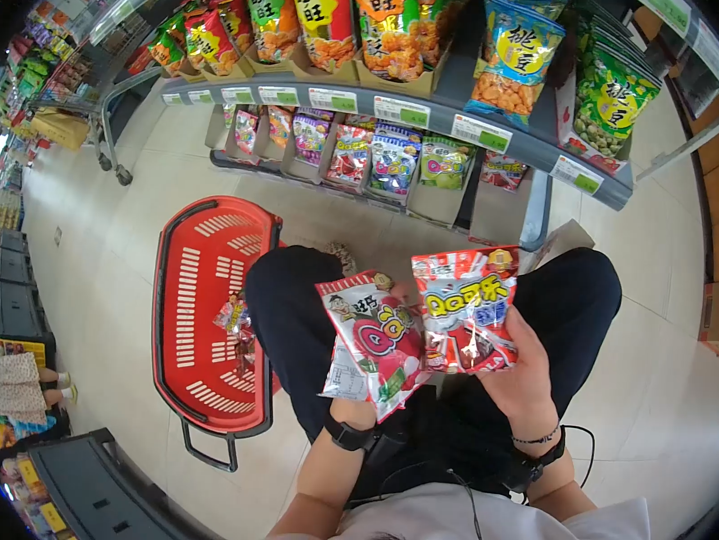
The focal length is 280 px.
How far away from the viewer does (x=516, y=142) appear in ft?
0.98

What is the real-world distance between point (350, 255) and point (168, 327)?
20.24 inches

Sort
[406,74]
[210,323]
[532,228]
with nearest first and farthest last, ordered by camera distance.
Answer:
[406,74] → [532,228] → [210,323]

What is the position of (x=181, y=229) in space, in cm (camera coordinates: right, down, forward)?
(-41.2, -9.2, 53.9)

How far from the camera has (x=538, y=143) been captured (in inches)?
11.19

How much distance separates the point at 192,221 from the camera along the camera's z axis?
22.08 inches

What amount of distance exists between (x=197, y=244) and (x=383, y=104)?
0.54 m

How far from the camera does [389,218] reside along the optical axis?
79.9 centimetres

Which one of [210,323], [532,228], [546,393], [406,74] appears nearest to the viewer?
[546,393]

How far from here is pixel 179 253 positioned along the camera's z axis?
551 mm

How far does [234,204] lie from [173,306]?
284 millimetres

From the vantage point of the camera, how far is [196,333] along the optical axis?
1.982 ft

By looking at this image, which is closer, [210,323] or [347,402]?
[347,402]

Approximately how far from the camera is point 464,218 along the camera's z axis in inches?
22.04

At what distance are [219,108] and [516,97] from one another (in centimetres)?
80.2

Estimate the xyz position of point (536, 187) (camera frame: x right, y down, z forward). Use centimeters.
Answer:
(41.9, -19.5, 54.2)

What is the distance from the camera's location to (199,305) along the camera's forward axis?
621 mm

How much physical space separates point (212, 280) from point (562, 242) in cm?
92.6

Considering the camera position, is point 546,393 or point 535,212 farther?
point 535,212

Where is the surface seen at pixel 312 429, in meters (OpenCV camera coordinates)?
(-0.073, 0.242, 0.367)

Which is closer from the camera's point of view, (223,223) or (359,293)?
(359,293)

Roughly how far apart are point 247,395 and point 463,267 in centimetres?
59.4

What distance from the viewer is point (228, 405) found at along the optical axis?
20.26 inches
